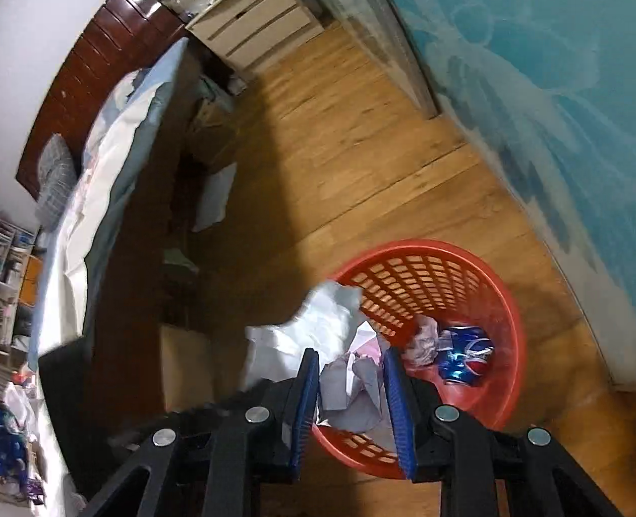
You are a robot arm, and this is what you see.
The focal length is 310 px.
Range to the crushed blue can at pixel (465, 354)?
0.441 m
Is the bed at pixel (97, 172) at a shallower depth than the drawer chest at pixel (253, 26)? Return a boolean.
True
Give me the depth of the crumpled pink-white paper wad at pixel (354, 384).
0.107 m
What's the camera depth reading for the surface at (578, 230)?
0.299 m
Compute the depth of the surface at (294, 49) in camera coordinates.
1.395 m
